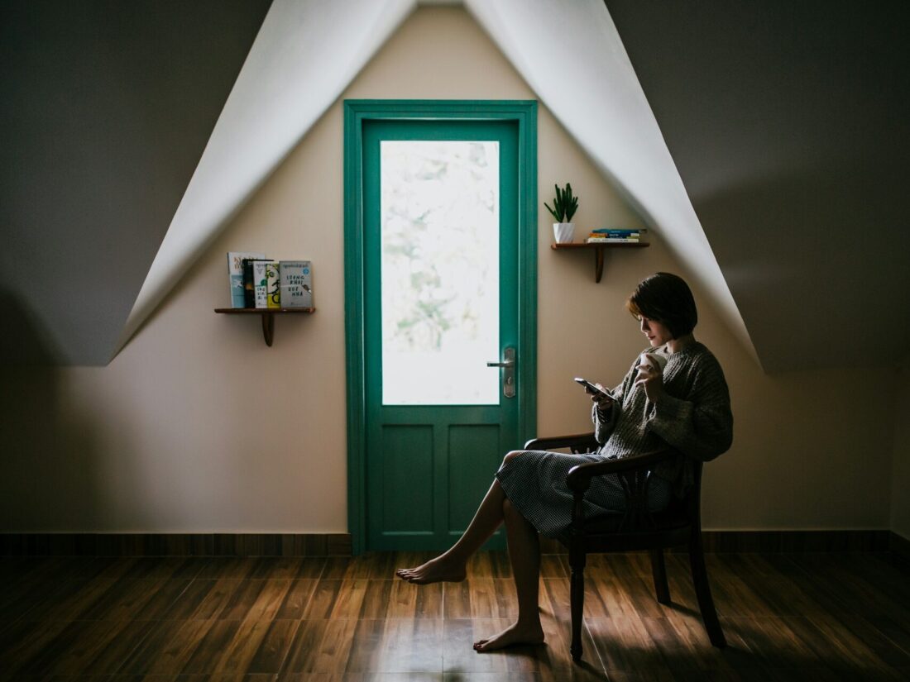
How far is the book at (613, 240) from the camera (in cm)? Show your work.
Opposite edges: (586, 240), (640, 240)
Physical size ≈ 25.7 cm
Size in pixels = 640 - 586 = 54 px
Focal length ≈ 680 px
Distance from the camera = focal length · physical size / size in pixels = 680 · 25.7 / 54 = 323.6 cm
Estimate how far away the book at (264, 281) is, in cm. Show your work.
Opposite edges: (265, 259), (267, 308)
Physical size ≈ 23.7 cm
Size in pixels = √((267 - 265)² + (308 - 259)²) = 49 px
Distance from the camera = focal length · physical size / size in pixels = 680 · 23.7 / 49 = 328.9 cm
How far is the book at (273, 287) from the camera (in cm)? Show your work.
Opposite edges: (272, 260), (274, 308)
Physical size ≈ 23.4 cm
Size in pixels = √((274 - 272)² + (308 - 260)²) = 48 px
Distance from the camera = focal length · physical size / size in pixels = 680 · 23.4 / 48 = 331.5 cm
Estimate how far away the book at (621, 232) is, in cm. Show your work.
Opposite edges: (590, 232), (646, 233)
Physical size ≈ 26.8 cm
Size in pixels = √((646 - 590)² + (233 - 232)²) = 56 px
Distance from the camera = focal length · physical size / size in pixels = 680 · 26.8 / 56 = 325.4 cm
